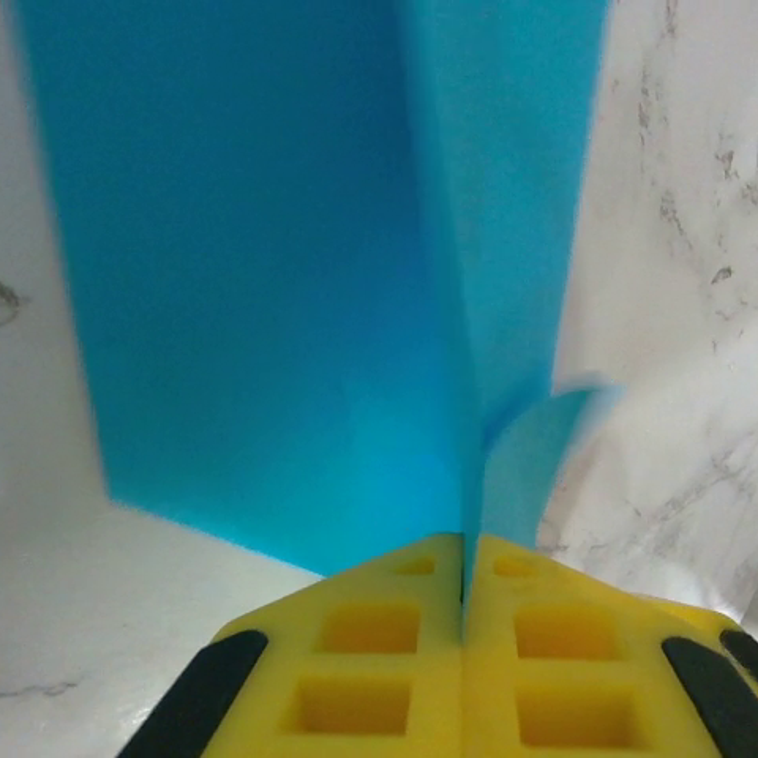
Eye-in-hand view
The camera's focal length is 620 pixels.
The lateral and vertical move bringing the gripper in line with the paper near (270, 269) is 0.03 m left and 0.04 m up.
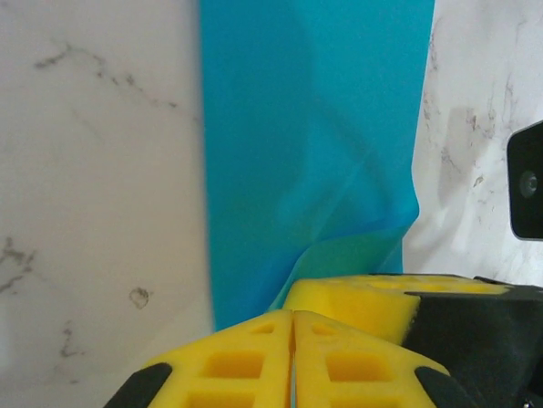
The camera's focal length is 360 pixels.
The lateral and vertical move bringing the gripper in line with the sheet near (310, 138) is 0.00 m right and 0.04 m up.
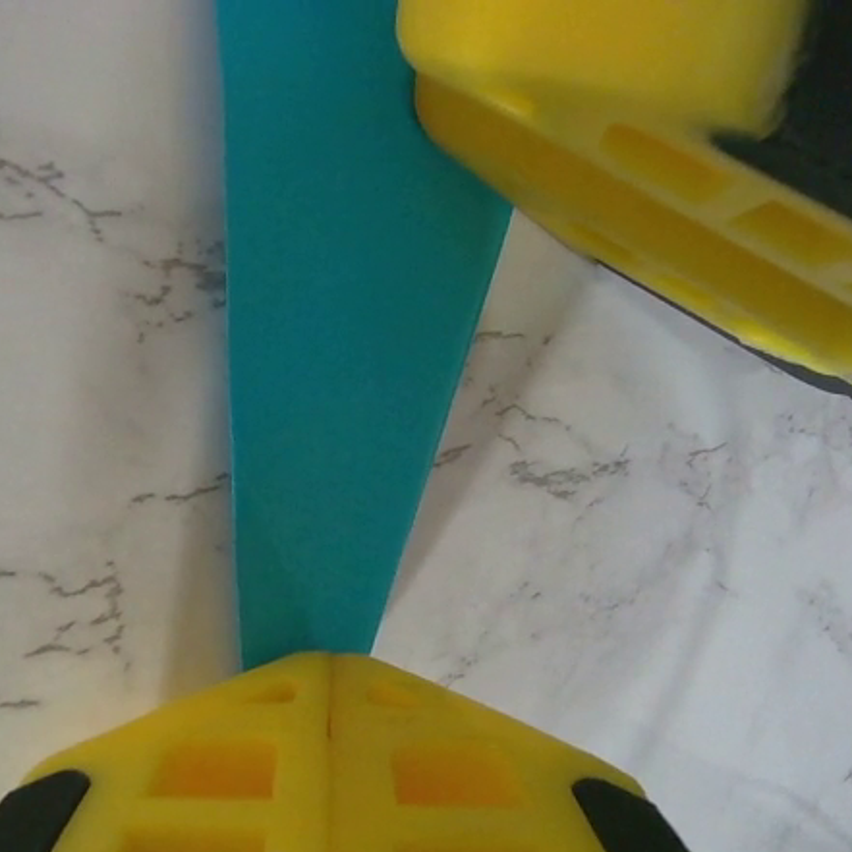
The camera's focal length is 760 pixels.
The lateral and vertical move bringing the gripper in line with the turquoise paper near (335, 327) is 0.00 m right and 0.04 m up.
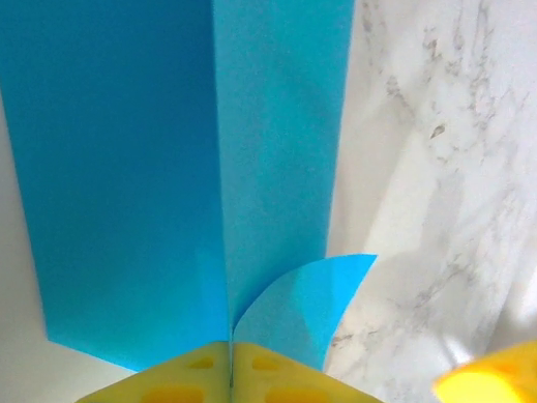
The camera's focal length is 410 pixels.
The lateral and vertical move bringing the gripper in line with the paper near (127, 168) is 0.02 m left and 0.04 m up.
